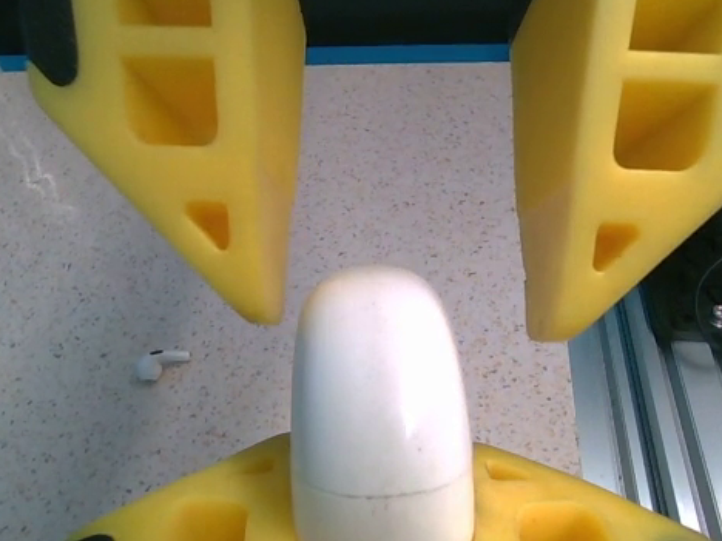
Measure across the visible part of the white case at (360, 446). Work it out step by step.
Real size ≈ 1.9 cm
Edges: (292, 446), (471, 446)
Size in pixels = 471 - 292 = 179 px
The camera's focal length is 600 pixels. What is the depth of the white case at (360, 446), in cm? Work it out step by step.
Depth = focal length * real size / size in pixels = 600 * 1.9 / 179 = 6.4 cm
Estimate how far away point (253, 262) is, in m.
0.071
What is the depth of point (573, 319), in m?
0.073
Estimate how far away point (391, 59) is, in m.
0.654
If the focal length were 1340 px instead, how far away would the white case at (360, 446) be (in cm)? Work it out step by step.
Depth = focal length * real size / size in pixels = 1340 * 1.9 / 179 = 14.2 cm
